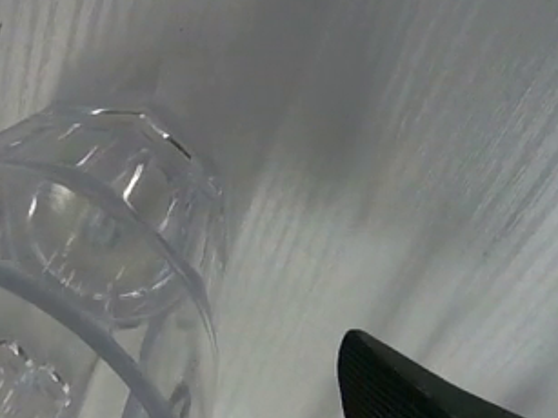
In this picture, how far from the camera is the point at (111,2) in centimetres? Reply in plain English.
Roughly 15.9 cm from the viewpoint.
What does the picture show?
A close view of transparent cups at the left on a whitish grained surface, with a dark gripper finger at the lower right.
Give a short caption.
Clear plastic cups on a pale, wood-grained surface.
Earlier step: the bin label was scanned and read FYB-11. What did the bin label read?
FYB-11
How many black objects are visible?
One
